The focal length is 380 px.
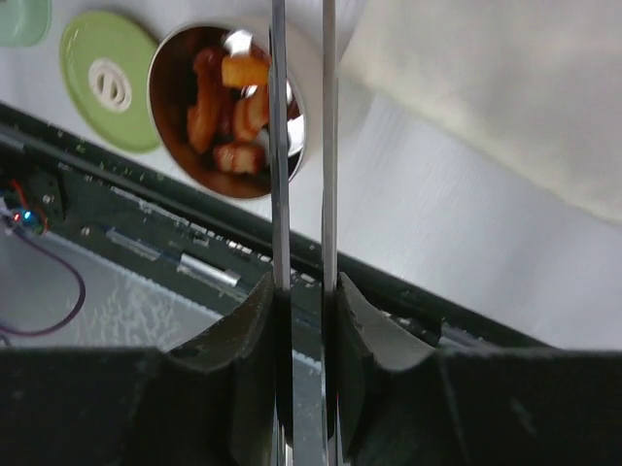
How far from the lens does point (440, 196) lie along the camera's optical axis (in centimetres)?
28.6

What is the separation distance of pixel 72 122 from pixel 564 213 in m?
0.440

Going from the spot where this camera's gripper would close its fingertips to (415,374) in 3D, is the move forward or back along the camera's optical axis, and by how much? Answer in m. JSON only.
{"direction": "back", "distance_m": 0.112}

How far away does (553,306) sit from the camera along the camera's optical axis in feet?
0.990

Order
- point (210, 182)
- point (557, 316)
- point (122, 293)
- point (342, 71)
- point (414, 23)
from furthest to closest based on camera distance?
point (122, 293), point (557, 316), point (210, 182), point (342, 71), point (414, 23)

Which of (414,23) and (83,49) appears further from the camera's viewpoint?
(83,49)

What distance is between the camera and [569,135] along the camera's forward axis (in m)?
0.221

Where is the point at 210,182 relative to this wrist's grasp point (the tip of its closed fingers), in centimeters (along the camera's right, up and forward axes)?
(-7.2, 5.5, 13.1)

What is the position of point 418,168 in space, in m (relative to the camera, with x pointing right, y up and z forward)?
(0.080, 0.049, 0.280)

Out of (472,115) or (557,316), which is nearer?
(472,115)

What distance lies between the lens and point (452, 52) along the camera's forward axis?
0.723ft

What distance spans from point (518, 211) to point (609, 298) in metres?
0.100

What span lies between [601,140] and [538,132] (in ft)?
0.106

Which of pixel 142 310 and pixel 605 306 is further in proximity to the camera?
pixel 142 310

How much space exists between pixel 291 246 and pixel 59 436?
342mm

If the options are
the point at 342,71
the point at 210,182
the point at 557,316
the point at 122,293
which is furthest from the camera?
the point at 122,293

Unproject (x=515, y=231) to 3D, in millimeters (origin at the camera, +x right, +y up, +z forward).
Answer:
(152, 2, 280)

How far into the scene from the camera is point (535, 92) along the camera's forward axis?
0.712 feet

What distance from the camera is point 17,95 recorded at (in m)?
0.380

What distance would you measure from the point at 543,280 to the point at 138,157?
37.3cm

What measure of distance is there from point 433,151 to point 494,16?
0.294 feet

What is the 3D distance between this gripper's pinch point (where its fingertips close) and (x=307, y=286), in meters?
0.235

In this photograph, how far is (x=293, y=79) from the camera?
0.211 m

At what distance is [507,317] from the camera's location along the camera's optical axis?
1.059 feet

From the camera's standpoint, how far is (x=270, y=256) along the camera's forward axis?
38.1 cm

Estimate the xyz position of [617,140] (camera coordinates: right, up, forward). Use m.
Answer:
(0.174, 0.053, 0.212)

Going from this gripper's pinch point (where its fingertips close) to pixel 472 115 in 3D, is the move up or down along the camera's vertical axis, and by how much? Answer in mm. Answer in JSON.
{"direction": "up", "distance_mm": 91}
